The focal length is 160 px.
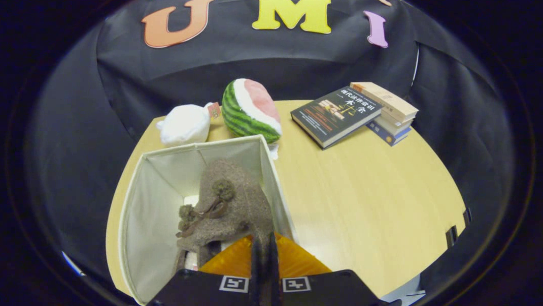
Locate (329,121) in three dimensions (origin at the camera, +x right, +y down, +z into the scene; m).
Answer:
(0.165, -0.104, 0.440)

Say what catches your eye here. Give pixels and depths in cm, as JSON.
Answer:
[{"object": "wooden bench", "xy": [373, 200], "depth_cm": 30.3}, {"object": "white plush toy", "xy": [185, 124], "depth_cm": 36.2}, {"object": "dark book", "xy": [335, 115], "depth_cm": 44.8}, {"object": "pale cloth storage box", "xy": [155, 215], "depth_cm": 19.1}, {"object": "brown fuzzy shoe", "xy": [231, 205], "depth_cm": 16.8}, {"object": "plush watermelon slice", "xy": [250, 110], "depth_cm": 36.4}]

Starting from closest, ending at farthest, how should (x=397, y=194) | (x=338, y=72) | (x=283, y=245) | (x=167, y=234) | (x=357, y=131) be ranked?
(x=283, y=245), (x=167, y=234), (x=397, y=194), (x=357, y=131), (x=338, y=72)

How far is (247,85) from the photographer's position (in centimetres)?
42.1

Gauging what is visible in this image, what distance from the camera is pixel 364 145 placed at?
45.4 centimetres

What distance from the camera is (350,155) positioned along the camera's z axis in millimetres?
418

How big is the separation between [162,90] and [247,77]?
38.8 cm

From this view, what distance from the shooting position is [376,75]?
2.254ft

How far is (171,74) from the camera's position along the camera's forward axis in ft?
1.689

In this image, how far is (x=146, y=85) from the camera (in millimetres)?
501

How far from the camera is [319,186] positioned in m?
0.342

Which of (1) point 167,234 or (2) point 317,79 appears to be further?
(2) point 317,79

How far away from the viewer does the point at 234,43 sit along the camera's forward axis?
0.495 metres

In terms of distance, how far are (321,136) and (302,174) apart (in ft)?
0.427

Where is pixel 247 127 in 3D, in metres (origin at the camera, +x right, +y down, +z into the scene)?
(-0.055, -0.066, 0.367)

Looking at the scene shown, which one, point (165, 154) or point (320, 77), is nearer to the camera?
point (165, 154)

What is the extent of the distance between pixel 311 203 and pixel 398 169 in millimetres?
307

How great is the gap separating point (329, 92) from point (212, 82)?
1.836ft
